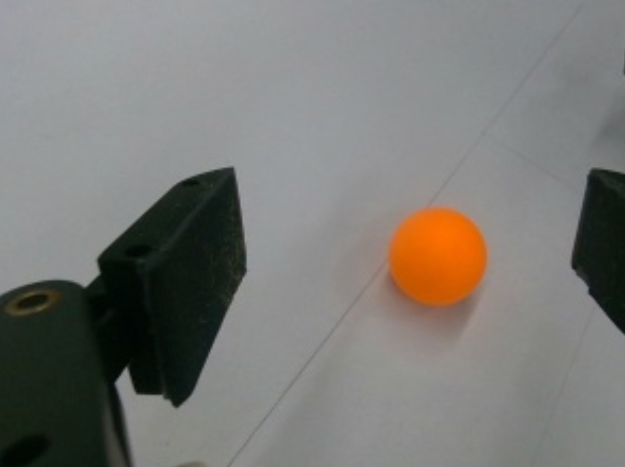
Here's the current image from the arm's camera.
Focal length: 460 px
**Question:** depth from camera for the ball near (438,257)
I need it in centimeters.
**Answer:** 17.4 centimeters

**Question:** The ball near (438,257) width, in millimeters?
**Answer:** 40 millimeters

